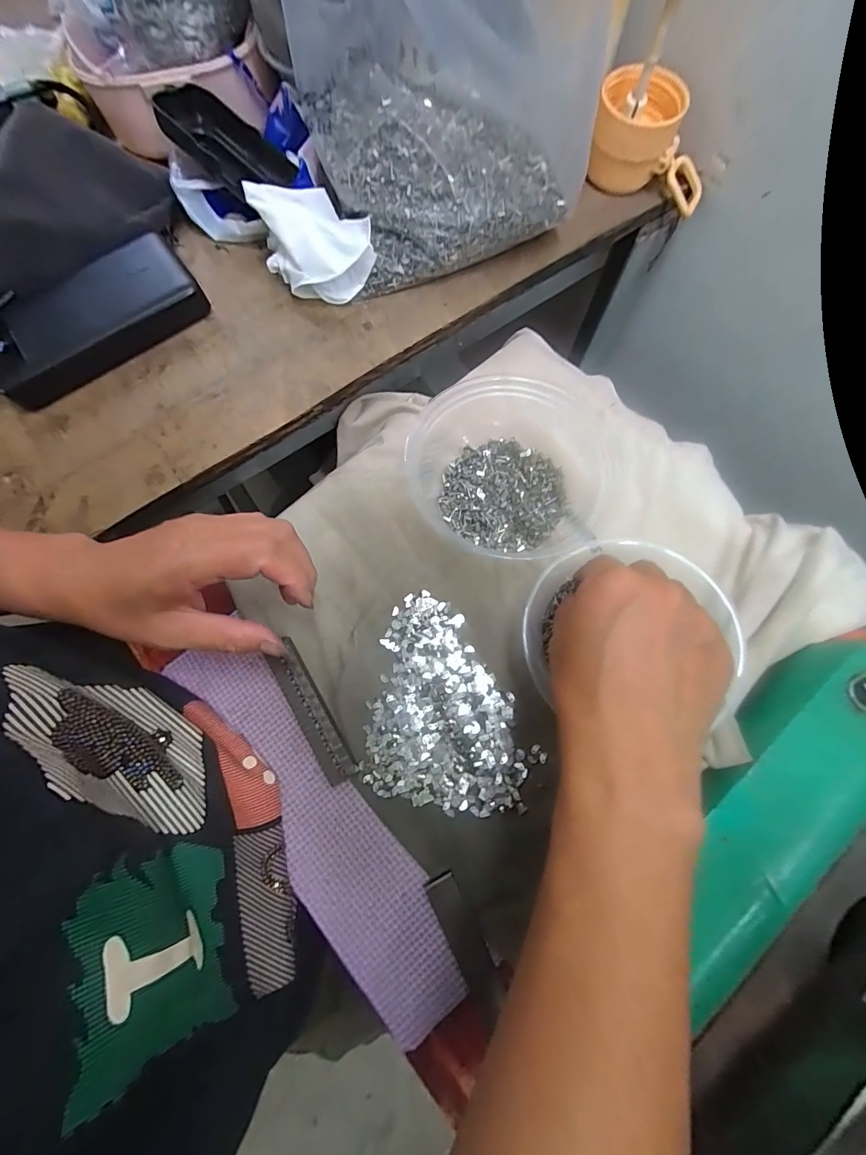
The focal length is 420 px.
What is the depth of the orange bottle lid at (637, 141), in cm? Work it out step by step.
Endpoints: (679, 76), (680, 214)
Physical size ≈ 10.8 cm
Size in pixels = √((680 - 679)² + (214 - 76)²) = 138 px
Depth = focal length × physical size / size in pixels = 420 × 10.8 / 138 = 32.9 cm
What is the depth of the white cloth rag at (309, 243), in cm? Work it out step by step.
Endpoints: (245, 181), (350, 301)
Physical size ≈ 11.8 cm
Size in pixels = √((350 - 245)² + (301 - 181)²) = 159 px
Depth = focal length × physical size / size in pixels = 420 × 11.8 / 159 = 31.2 cm
